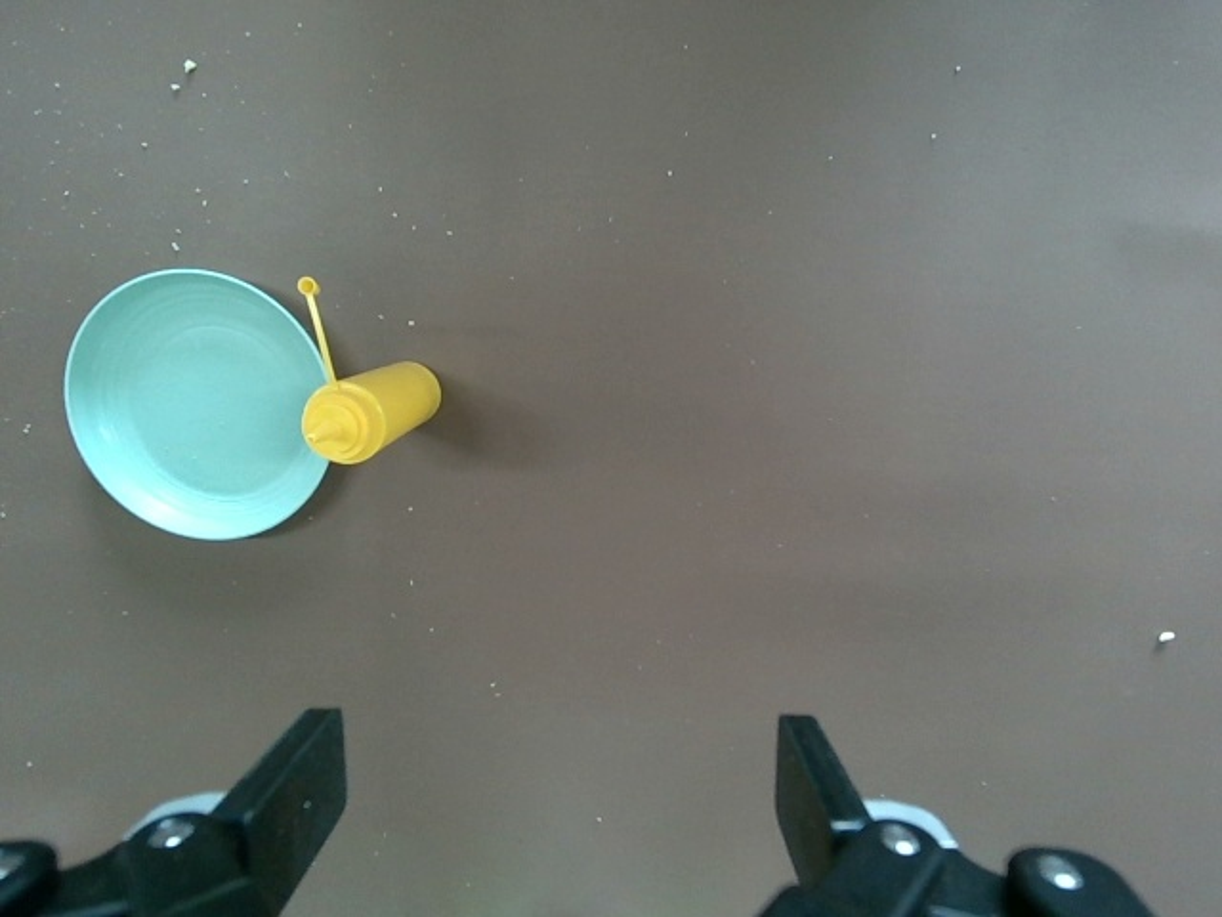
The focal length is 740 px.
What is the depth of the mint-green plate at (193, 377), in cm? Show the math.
Physical size ≈ 19.6 cm
Edge pixels: (195, 270), (195, 537)
Size in pixels = 537 − 270 = 267 px
Distance = focal length × physical size / size in pixels = 740 × 19.6 / 267 = 54.3 cm
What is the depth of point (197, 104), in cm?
51.2
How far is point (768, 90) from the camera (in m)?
0.507
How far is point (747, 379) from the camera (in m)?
0.547
